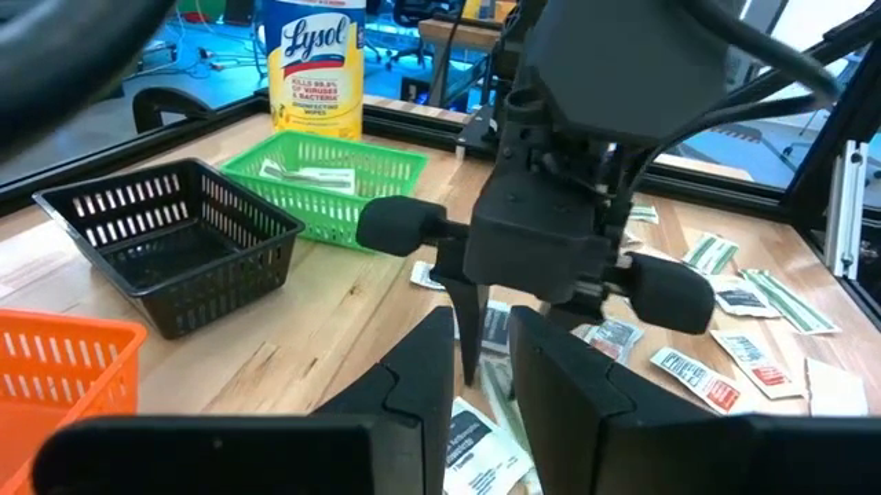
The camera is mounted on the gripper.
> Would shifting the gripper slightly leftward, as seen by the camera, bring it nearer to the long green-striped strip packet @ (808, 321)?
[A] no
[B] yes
A
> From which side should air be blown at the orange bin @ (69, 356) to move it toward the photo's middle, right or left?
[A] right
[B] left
B
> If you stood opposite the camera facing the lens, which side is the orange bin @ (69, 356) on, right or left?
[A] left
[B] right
B
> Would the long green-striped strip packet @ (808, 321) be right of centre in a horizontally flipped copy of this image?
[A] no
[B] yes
A
